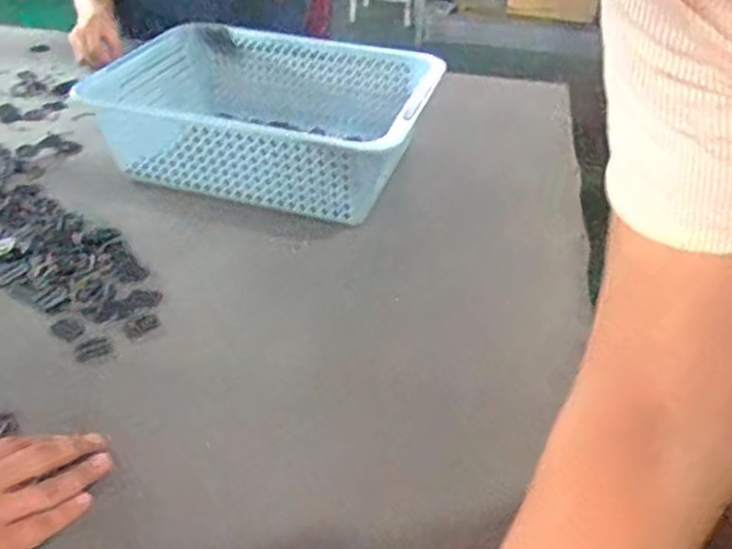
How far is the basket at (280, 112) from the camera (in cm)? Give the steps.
Edges: (71, 96), (410, 143)
Actual span ~ 44.2 cm
Span in pixels = sqrt((410 - 71)**2 + (143 - 96)**2) = 342 px
Focal length ~ 670 px
Depth = focal length * actual span / span in pixels = 670 * 44.2 / 342 = 86.6 cm
